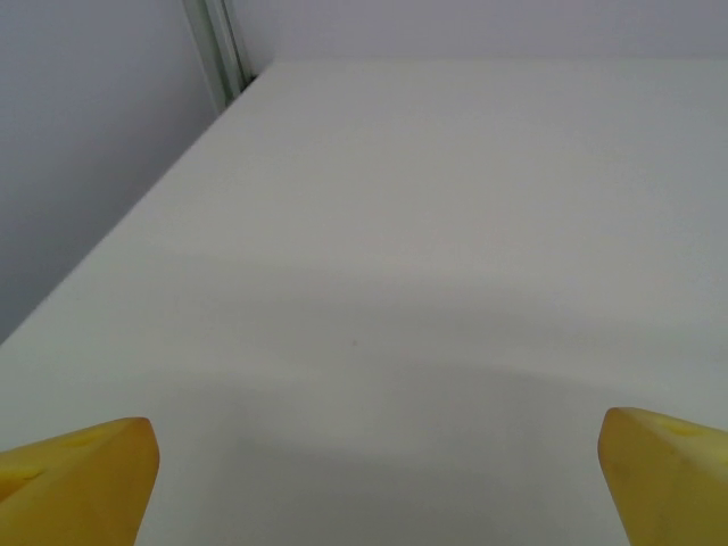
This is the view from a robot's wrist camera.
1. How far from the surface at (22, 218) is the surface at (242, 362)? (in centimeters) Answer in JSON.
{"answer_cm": 21.8}
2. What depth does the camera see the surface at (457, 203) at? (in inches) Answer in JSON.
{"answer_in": 10.6}
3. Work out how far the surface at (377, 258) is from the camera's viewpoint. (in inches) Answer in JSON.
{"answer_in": 9.4}
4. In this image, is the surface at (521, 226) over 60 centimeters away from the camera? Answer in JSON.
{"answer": false}
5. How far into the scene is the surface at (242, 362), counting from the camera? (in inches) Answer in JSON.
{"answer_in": 7.7}
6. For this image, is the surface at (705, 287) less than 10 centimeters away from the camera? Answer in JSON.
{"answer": false}
